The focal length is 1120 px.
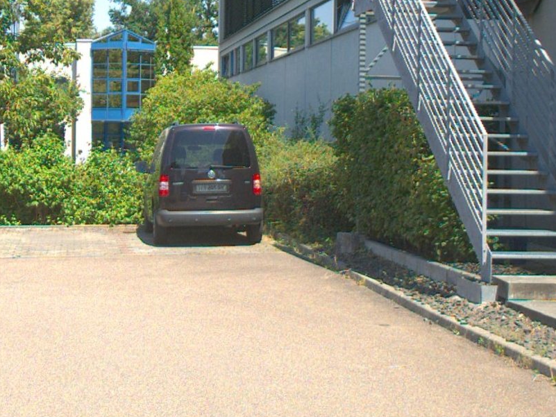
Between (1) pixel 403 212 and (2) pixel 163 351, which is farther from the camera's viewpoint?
(1) pixel 403 212

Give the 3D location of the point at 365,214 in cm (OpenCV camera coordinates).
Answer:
(114, 6, 1506)

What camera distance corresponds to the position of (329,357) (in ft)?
28.9

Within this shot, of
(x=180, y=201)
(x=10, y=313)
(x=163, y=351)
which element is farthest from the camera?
(x=180, y=201)

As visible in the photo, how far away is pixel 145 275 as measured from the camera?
1387 cm

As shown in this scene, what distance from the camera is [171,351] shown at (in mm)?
8936

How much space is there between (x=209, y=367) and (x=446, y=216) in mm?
5017

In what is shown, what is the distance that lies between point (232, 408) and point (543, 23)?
9.63 meters

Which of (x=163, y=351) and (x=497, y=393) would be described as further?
(x=163, y=351)

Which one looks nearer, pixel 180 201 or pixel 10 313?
pixel 10 313

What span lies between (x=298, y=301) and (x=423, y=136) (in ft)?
8.02

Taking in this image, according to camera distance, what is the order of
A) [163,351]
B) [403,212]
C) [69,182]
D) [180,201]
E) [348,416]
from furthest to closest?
[69,182], [180,201], [403,212], [163,351], [348,416]

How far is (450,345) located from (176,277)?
514 cm

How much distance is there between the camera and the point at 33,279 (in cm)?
1339

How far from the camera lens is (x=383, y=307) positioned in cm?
1141

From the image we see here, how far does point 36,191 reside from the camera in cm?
2093

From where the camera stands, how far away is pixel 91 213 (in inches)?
841

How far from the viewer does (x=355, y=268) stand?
1387 cm

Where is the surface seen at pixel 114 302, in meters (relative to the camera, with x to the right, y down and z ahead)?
(-1.70, 0.93, 11.63)

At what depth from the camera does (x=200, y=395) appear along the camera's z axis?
23.7ft

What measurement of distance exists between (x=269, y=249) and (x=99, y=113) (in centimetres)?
5321

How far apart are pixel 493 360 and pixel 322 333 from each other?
1.68 meters

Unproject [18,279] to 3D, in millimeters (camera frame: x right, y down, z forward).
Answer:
(-3141, 831, 13387)
